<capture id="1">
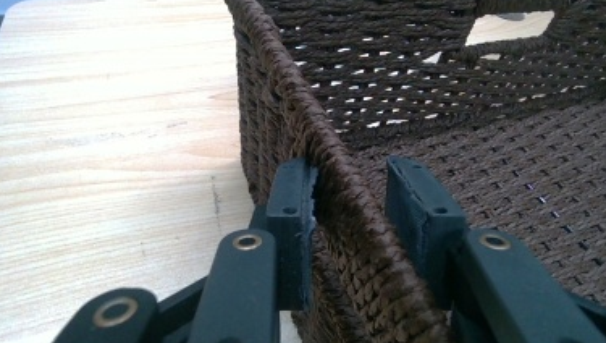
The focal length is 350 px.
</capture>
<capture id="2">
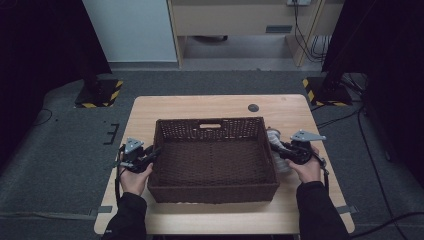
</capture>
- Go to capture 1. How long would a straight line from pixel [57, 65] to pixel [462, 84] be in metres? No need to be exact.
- 0.32 metres.
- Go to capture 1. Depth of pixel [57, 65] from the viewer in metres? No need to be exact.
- 0.29 metres.
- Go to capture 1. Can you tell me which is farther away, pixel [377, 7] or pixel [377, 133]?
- Pixel [377, 133].
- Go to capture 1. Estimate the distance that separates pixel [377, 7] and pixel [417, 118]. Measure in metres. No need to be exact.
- 0.09 metres.
